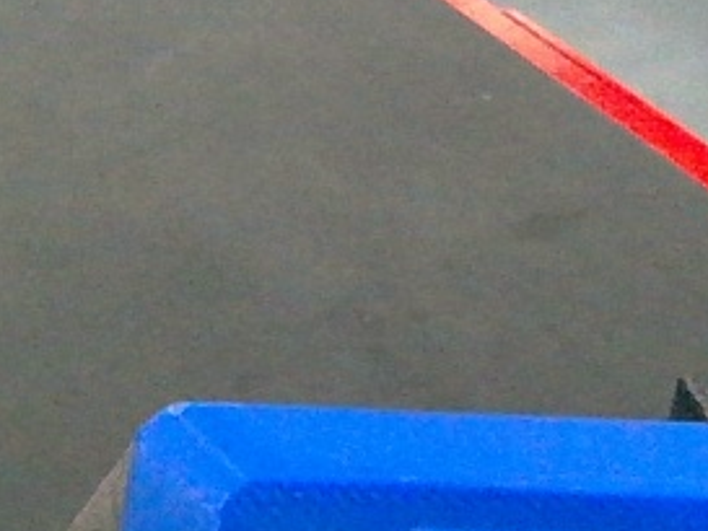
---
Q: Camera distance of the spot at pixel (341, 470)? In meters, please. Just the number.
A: 0.064
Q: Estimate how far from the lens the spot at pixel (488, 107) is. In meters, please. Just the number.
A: 0.606
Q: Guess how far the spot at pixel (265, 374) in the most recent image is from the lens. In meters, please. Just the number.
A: 0.423
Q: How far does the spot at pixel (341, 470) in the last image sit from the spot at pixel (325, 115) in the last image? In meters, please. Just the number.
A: 0.527
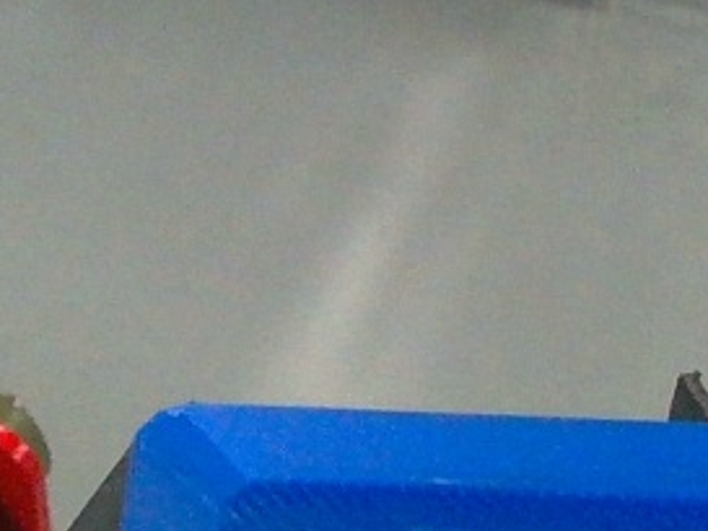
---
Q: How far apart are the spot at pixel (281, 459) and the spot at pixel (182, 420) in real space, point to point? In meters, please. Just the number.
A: 0.009
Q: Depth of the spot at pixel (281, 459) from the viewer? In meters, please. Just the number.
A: 0.064
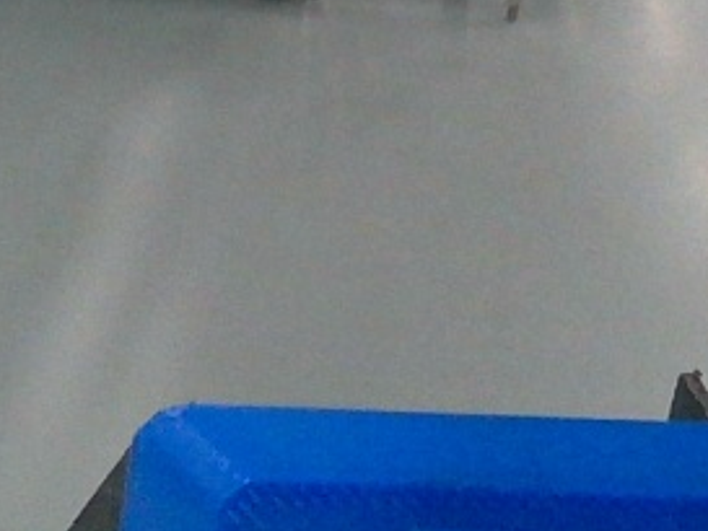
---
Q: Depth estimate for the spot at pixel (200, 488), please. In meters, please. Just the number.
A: 0.064
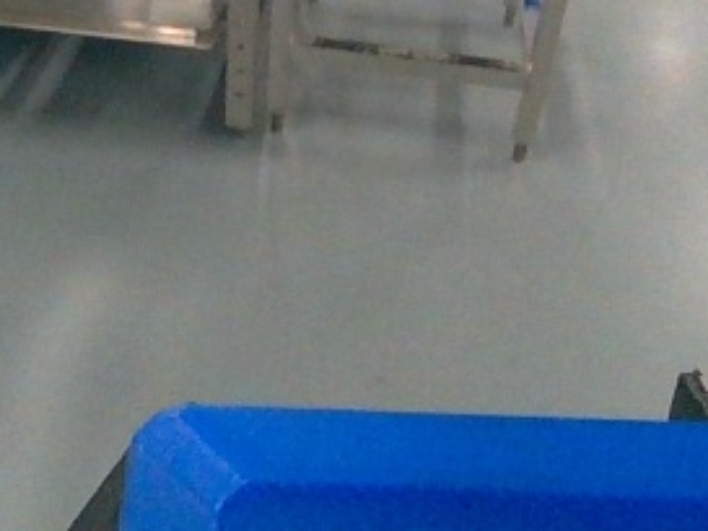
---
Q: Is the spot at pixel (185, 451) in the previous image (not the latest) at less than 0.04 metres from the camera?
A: No.
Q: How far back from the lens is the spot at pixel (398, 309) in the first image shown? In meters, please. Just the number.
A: 0.462
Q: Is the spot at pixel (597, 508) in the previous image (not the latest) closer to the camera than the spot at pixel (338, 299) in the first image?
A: Yes.
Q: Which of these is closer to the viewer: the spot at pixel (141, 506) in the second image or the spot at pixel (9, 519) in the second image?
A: spot at pixel (141, 506) in the second image
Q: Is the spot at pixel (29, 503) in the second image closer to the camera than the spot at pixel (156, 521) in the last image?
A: No.
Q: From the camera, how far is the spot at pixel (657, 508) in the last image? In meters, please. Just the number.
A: 0.066
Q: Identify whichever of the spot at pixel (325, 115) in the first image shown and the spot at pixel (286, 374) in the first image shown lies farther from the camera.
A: spot at pixel (325, 115) in the first image shown
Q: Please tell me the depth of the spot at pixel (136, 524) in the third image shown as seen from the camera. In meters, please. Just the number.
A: 0.066
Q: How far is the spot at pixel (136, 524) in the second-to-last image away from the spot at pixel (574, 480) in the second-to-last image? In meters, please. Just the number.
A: 0.027
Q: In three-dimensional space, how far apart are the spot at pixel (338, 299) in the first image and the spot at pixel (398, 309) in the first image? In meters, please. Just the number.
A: 0.026
